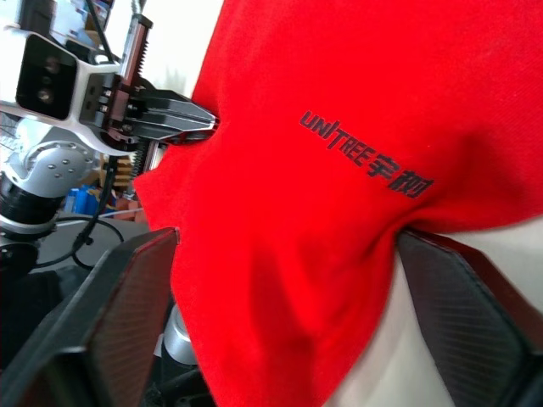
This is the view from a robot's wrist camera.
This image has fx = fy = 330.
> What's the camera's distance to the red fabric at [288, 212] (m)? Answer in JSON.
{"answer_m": 0.119}
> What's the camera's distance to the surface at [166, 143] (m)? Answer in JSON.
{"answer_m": 0.228}
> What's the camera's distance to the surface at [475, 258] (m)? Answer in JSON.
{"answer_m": 0.072}
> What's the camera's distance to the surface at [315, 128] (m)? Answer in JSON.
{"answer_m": 0.115}
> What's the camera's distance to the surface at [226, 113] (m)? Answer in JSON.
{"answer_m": 0.176}
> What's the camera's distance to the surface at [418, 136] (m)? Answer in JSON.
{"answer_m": 0.087}
